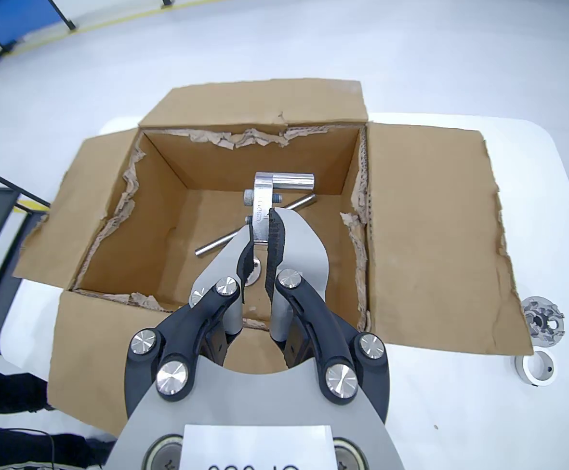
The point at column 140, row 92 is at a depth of 159.1cm.
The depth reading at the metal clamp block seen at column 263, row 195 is 12.9cm.
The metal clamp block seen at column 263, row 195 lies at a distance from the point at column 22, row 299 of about 58.7cm.
